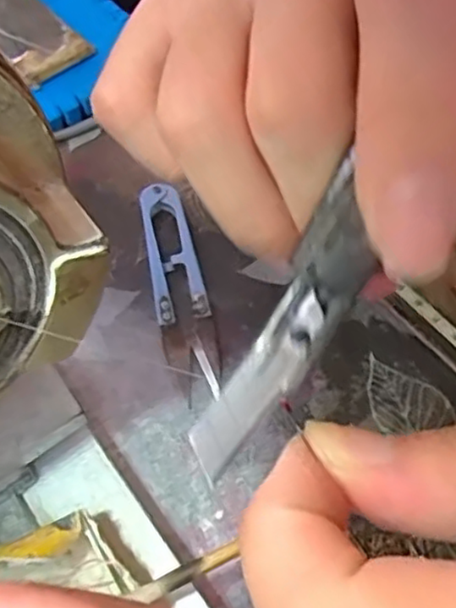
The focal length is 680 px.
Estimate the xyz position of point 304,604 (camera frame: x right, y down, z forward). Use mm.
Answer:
(9, 36, 87)

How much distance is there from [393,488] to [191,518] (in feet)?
0.491

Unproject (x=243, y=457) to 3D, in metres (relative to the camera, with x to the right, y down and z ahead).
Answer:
(0.005, 0.057, 0.263)

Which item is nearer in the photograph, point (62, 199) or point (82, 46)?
point (62, 199)

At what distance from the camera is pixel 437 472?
0.117 meters

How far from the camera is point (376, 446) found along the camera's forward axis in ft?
0.395

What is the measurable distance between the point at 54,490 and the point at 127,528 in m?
0.029

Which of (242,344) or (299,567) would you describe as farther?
(242,344)

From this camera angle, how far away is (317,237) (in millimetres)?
118

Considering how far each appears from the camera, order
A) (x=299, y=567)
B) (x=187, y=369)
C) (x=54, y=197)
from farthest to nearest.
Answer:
1. (x=187, y=369)
2. (x=54, y=197)
3. (x=299, y=567)

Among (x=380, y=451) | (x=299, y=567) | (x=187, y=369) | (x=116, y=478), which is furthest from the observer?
(x=187, y=369)

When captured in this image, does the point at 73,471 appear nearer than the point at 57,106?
Yes

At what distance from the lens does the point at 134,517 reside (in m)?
0.230

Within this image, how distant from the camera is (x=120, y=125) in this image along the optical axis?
0.484ft

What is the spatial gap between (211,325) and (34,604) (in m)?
0.192

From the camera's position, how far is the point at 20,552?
19.4 centimetres

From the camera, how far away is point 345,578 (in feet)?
0.288

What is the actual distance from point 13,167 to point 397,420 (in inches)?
7.32

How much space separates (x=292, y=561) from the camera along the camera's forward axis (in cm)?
9.3

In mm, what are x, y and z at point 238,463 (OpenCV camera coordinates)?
(3, 59, 262)

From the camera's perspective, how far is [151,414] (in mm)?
270

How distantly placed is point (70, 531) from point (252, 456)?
0.269ft

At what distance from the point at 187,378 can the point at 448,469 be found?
0.551 feet
